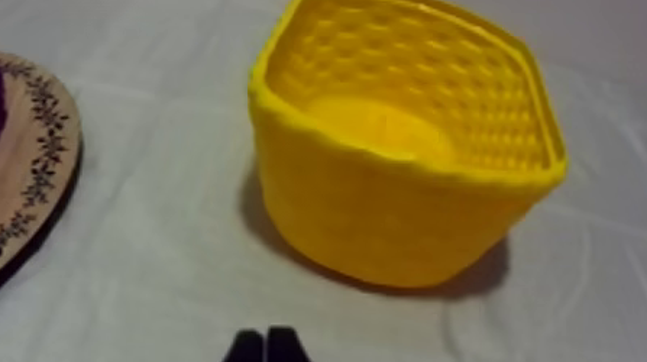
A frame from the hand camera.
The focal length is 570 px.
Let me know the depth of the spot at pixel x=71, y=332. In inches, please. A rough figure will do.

The spot at pixel x=71, y=332 sits about 11 inches away.

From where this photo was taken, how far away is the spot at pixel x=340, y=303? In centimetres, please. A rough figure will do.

Looks like 32 centimetres.

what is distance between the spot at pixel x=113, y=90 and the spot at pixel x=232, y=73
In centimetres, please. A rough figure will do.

approx 10 centimetres

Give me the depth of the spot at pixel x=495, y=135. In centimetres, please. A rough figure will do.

It's 41 centimetres away.

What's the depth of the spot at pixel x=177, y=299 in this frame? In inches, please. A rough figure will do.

It's 12 inches away.

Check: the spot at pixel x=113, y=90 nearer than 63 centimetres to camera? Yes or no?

Yes.

